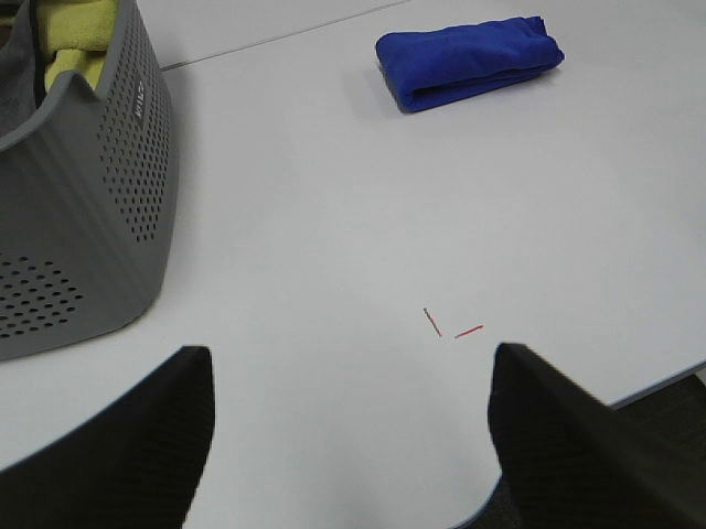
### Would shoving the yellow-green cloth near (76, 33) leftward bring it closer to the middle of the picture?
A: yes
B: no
B

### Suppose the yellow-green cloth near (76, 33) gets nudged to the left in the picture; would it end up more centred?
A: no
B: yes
A

